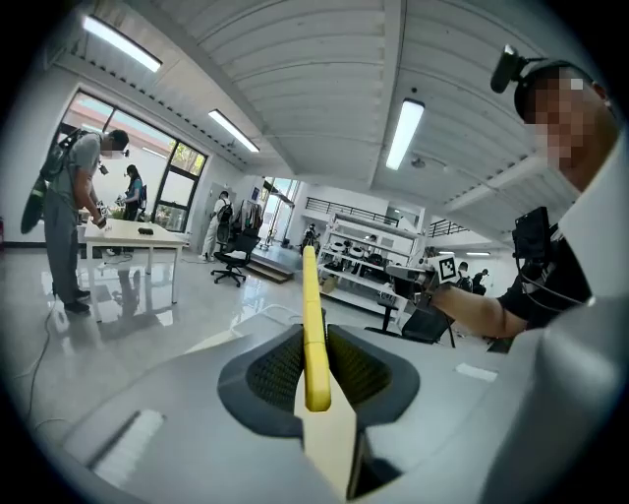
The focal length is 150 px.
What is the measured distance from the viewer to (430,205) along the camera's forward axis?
9.287 feet

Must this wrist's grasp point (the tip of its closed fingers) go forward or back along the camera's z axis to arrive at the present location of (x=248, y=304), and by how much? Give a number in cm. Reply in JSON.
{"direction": "forward", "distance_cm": 185.2}

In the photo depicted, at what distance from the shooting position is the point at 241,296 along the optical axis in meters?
2.088

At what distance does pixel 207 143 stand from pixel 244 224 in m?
2.595

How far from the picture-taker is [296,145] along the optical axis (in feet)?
8.310

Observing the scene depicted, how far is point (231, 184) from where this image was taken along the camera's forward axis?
3.919 m

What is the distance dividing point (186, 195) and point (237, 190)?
157.0 centimetres

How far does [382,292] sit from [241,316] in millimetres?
3095

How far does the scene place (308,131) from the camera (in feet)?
6.733

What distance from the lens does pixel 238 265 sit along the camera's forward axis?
2386 mm

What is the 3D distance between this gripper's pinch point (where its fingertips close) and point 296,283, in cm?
346.2

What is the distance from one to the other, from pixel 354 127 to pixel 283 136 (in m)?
1.302

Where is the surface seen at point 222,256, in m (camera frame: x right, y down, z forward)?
(-1.503, 0.089, 2.220)

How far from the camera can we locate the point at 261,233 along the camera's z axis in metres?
4.988

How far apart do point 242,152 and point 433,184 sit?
4520mm

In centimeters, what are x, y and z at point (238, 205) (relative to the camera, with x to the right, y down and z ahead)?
(-247.7, -150.4, 445.0)

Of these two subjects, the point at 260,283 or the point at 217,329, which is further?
the point at 260,283

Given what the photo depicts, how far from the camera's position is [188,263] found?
2.442 metres

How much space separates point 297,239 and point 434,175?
424.5 cm

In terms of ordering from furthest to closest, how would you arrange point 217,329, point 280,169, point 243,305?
1. point 280,169
2. point 243,305
3. point 217,329

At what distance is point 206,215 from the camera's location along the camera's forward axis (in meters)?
3.090

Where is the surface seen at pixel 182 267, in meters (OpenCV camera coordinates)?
(-2.405, 0.298, 2.181)

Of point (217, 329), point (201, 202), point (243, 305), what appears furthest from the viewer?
point (201, 202)

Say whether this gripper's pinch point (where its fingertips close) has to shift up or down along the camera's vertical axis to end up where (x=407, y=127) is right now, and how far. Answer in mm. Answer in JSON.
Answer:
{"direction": "up", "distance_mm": 1284}

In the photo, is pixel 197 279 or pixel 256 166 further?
pixel 256 166

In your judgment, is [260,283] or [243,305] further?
[260,283]

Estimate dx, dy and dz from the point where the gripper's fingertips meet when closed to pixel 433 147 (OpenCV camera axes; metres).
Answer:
(1.646, -1.486, 1.343)
